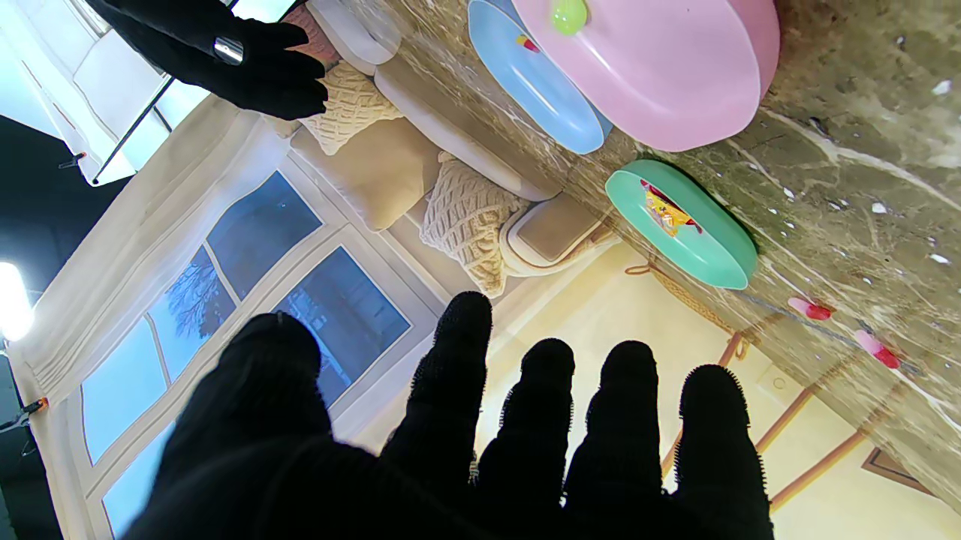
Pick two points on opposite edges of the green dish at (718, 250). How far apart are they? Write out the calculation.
Physical size ≈ 12.2 cm
Opposite edges: (624, 167), (748, 283)
Size in the image = sqrt((748 - 624)^2 + (283 - 167)^2) = 170 px
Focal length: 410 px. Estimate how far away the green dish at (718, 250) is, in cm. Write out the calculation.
Depth = focal length * physical size / size in the image = 410 * 12.2 / 170 = 29.4 cm
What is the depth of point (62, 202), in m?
2.592
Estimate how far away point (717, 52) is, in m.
0.160
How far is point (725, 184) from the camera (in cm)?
25.2
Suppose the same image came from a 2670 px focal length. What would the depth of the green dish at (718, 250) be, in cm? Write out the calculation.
Depth = focal length * physical size / size in the image = 2670 * 12.2 / 170 = 191.6 cm
